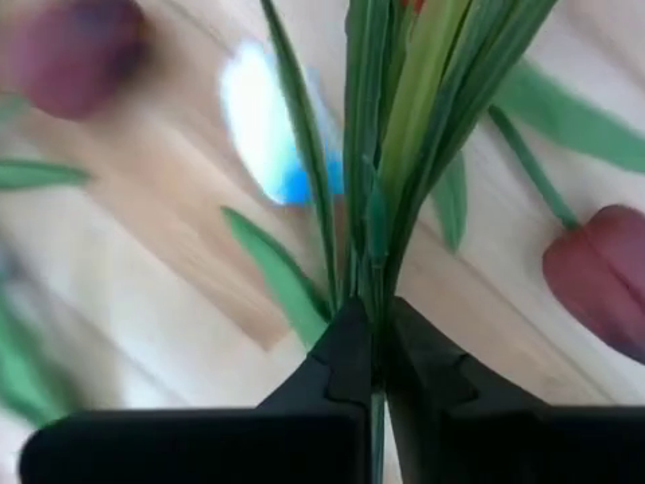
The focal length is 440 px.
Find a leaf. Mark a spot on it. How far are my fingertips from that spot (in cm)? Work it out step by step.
Where the fingertips would meet: pixel (377, 316), depth: about 10.9 cm
Leaf: pixel (571, 121), depth: about 14.1 cm
Ahead = object depth - fingertip depth = 14.1 - 10.9 = 3.2 cm
Right of the fingertips: about 6.6 cm
Down from the fingertips: about -5.8 cm
Straight-line distance = sqrt(ahead^2 + right^2 + down^2) = sqrt(3.2^2 + 6.6^2 + (-5.8)^2) = 9.4 cm
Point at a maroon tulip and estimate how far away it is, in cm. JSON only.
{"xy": [618, 281], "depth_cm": 11.7}
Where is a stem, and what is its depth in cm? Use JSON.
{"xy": [559, 207], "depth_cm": 14.8}
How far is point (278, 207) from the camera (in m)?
0.16
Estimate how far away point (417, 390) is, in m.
0.07
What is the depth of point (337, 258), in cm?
15.6
